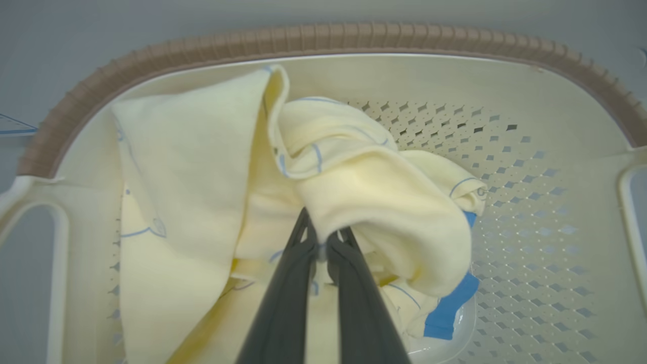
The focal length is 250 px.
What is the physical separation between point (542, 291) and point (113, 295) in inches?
9.92

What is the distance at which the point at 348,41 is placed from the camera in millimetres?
106

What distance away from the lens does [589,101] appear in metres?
0.12

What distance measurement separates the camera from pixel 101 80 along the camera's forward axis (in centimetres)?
9.9

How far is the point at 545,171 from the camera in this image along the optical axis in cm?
15.2

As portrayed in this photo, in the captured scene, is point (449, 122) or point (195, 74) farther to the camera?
point (449, 122)

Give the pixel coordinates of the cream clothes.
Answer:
(364, 202)

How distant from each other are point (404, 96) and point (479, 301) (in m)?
0.19

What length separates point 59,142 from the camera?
0.10 meters

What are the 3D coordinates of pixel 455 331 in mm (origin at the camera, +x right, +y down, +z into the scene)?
(116, 136, 214)

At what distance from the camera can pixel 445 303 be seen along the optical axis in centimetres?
20.6

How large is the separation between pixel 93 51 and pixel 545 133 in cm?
24.8

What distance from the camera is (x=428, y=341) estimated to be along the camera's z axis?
0.21 meters

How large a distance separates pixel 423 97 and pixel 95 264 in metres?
0.18

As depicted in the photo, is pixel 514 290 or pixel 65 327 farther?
pixel 514 290

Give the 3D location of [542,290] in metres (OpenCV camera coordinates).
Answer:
(0.147, 0.077, 0.161)

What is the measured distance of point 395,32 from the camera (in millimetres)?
103

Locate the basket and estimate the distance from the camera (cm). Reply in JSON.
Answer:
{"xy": [328, 40], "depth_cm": 10.5}

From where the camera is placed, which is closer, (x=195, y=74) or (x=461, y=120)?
(x=195, y=74)
